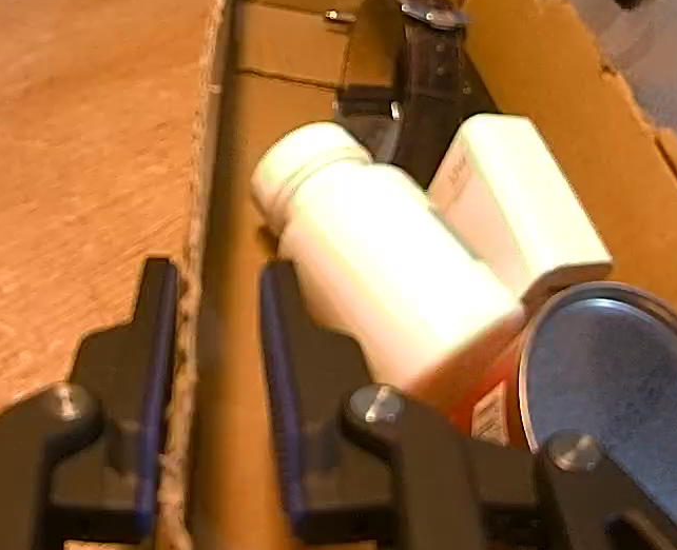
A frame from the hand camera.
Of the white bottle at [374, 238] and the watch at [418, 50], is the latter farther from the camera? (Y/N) Y.
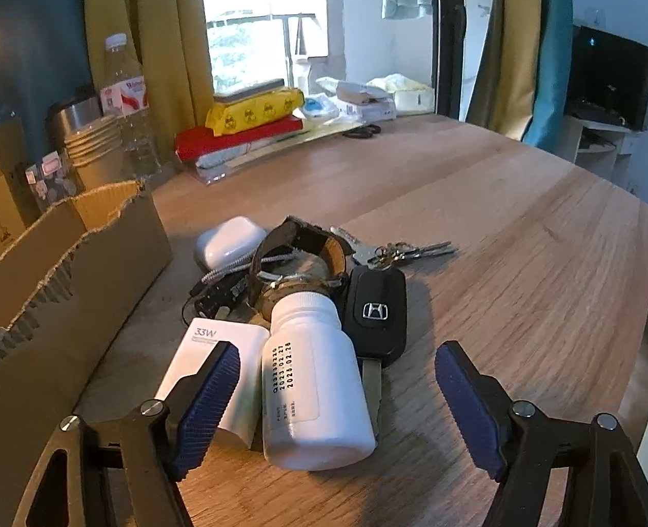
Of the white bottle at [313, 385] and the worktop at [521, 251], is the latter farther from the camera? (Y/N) Y.
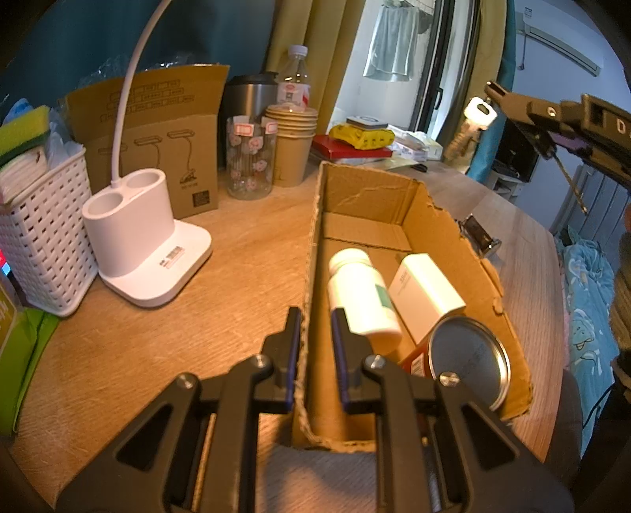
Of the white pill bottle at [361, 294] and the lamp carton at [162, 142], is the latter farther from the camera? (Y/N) Y.
